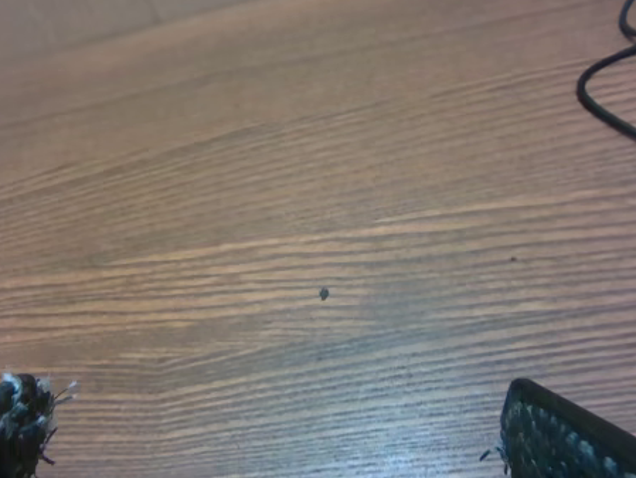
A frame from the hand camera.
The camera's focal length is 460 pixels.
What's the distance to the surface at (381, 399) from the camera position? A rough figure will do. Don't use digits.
Two hundred eight millimetres.
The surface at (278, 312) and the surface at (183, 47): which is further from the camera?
The surface at (183, 47).
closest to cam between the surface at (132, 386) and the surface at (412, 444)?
The surface at (412, 444).
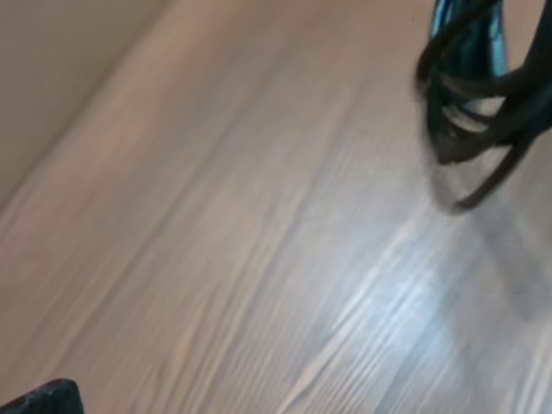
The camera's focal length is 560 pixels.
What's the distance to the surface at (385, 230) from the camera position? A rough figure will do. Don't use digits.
Five hundred twenty-eight millimetres.
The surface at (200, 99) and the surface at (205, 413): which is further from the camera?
The surface at (200, 99).
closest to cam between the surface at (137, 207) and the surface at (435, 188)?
The surface at (435, 188).
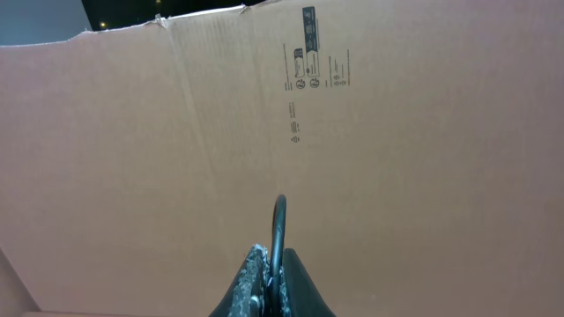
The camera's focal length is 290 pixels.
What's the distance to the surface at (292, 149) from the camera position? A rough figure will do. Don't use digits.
Five hundred forty-nine millimetres.
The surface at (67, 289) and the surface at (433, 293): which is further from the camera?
The surface at (67, 289).
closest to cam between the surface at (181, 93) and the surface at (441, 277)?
The surface at (181, 93).
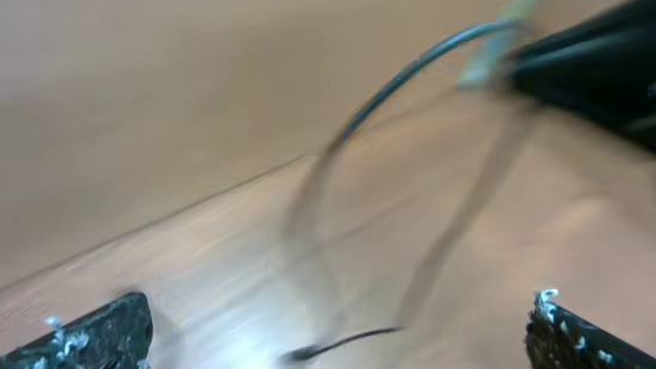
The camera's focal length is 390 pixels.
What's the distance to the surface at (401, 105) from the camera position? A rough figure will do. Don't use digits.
Eight hundred fourteen millimetres.
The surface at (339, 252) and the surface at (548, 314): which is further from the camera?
The surface at (339, 252).
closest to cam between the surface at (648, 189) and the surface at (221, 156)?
The surface at (221, 156).
